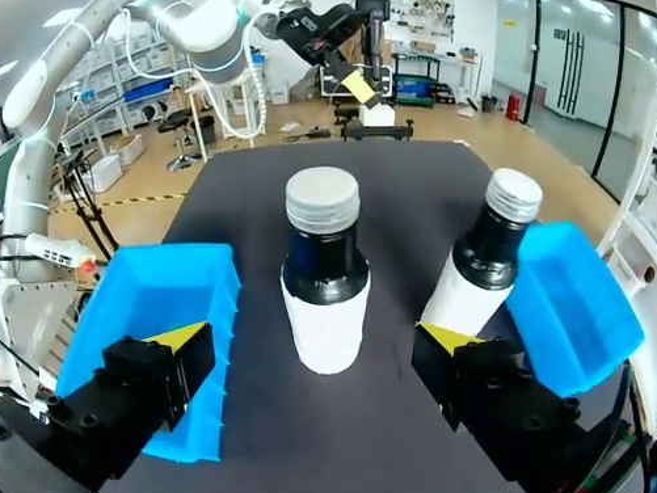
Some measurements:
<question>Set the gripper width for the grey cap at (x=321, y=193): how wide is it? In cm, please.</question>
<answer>3.7 cm</answer>
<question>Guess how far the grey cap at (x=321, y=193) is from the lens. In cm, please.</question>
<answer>About 14.3 cm.</answer>
